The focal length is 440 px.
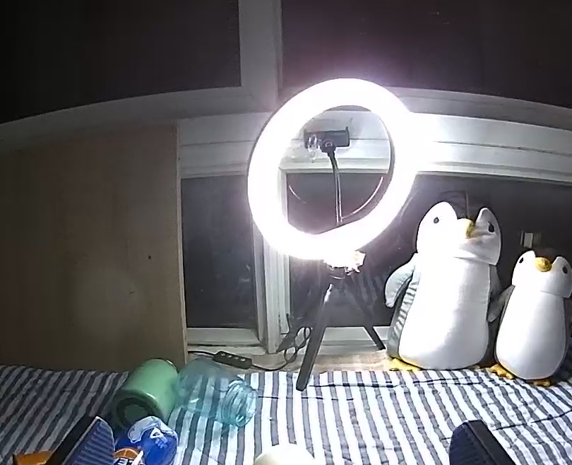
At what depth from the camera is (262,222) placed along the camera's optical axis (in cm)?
59.1

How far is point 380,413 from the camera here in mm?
574

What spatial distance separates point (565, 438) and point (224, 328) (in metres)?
0.652

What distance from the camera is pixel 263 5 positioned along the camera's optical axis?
67.4 centimetres

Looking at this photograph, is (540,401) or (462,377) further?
(462,377)

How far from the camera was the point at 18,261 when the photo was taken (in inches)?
27.51

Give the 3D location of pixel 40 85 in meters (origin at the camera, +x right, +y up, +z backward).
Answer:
(-0.470, 0.303, -0.721)

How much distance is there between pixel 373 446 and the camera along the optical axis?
0.502 m

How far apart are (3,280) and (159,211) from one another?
0.349 metres

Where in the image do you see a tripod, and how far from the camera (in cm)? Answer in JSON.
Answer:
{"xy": [318, 331], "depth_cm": 68.9}

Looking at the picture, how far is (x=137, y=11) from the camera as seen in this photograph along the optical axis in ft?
2.273

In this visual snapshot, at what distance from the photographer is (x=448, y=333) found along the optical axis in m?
0.677

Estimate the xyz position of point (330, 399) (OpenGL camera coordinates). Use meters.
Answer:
(0.068, -0.249, -0.617)

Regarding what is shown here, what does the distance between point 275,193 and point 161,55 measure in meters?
0.361

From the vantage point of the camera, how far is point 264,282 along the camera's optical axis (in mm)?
786

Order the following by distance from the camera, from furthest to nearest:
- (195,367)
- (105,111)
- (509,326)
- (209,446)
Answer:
1. (105,111)
2. (509,326)
3. (195,367)
4. (209,446)

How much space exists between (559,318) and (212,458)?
0.570m

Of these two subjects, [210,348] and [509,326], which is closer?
[509,326]
